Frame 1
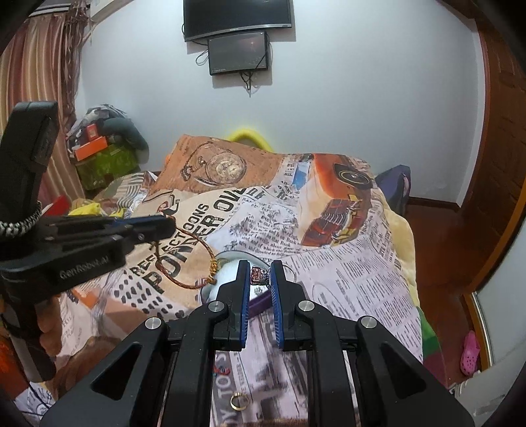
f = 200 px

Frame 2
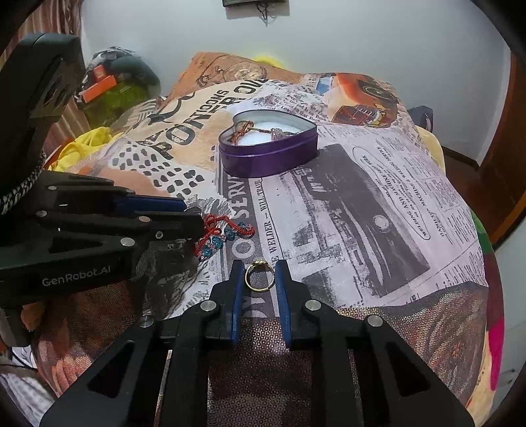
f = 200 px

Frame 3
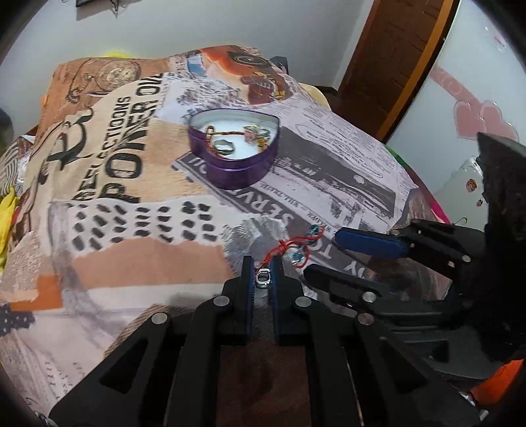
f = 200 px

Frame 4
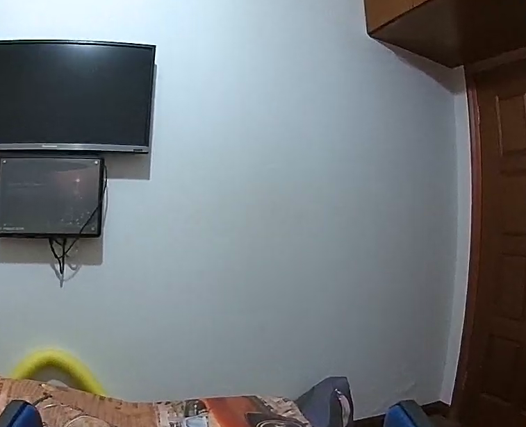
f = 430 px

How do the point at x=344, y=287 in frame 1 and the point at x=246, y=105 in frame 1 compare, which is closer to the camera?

That would be the point at x=344, y=287 in frame 1.

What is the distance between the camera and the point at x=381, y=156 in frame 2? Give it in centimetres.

19.3 cm.

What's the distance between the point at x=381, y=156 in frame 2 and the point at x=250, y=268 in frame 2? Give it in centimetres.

About 19.1 cm.

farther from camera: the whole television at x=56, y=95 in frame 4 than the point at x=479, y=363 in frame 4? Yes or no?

no

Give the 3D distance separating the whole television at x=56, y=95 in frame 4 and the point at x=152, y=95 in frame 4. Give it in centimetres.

Roughly 35.8 cm in a straight line.

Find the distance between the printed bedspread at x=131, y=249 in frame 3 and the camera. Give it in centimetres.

The camera is 11.2 cm from the printed bedspread at x=131, y=249 in frame 3.

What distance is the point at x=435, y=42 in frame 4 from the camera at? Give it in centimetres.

200.9 cm or so.

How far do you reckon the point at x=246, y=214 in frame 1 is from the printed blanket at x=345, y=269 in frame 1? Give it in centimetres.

I'd say 20.1 cm.

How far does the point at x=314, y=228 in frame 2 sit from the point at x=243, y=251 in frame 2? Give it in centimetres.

~5.1 cm

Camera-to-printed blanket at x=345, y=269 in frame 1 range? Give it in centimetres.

Roughly 27.3 cm from the viewpoint.

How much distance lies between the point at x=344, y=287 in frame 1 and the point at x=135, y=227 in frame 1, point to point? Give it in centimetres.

25.7 cm or so.

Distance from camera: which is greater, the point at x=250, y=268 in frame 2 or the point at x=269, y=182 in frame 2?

The point at x=269, y=182 in frame 2 is further.

